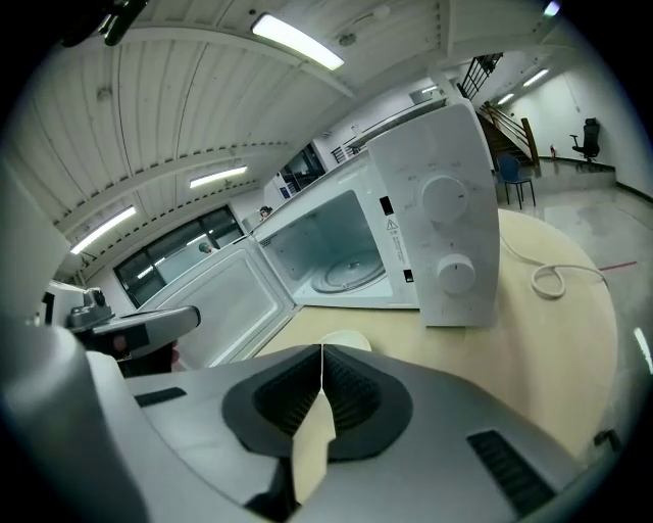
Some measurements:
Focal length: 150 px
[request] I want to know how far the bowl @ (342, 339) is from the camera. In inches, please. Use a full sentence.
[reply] The bowl @ (342, 339) appears at a camera distance of 8.8 inches.
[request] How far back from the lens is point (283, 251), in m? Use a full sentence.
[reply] Point (283, 251) lies at roughly 0.426 metres from the camera.
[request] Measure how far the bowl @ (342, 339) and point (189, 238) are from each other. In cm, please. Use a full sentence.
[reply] The 3D distance between the bowl @ (342, 339) and point (189, 238) comes to 467.0 centimetres.
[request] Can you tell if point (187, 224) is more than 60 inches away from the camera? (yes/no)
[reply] yes
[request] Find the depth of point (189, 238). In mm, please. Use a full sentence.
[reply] In camera coordinates, point (189, 238) has a depth of 3209 millimetres.
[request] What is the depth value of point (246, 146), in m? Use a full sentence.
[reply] Point (246, 146) has a depth from the camera of 2.411 metres.
